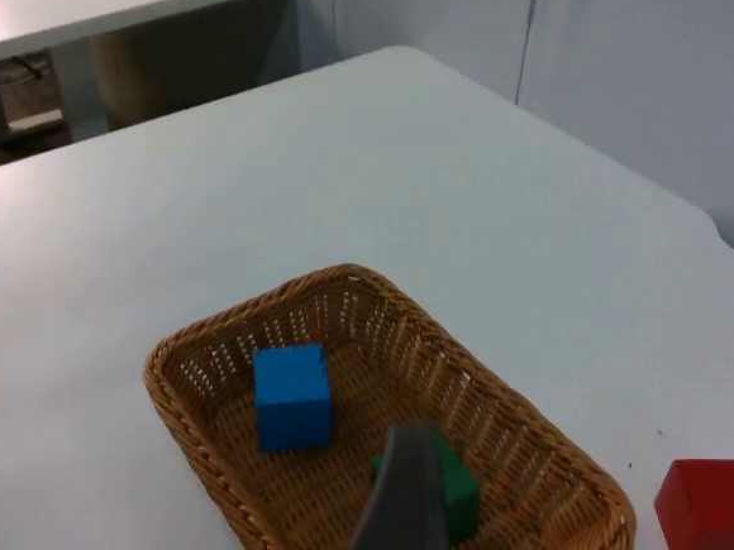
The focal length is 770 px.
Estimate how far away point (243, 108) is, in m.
0.915
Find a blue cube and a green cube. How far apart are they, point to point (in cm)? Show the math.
Blue cube: pixel (292, 392), depth: about 50.6 cm
Green cube: pixel (462, 489), depth: about 44.8 cm
Gap across the image: about 11.2 cm
Depth gap = 50.6 - 44.8 = 5.8 cm
Total distance = sqrt(gap across the image^2 + depth gap^2) = sqrt(11.2^2 + 5.8^2) = 12.6 cm
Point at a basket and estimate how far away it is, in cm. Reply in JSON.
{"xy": [396, 367], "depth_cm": 57.7}
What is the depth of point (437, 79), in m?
0.979
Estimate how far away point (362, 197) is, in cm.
77.8
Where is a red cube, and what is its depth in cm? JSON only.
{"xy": [704, 505], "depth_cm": 45.8}
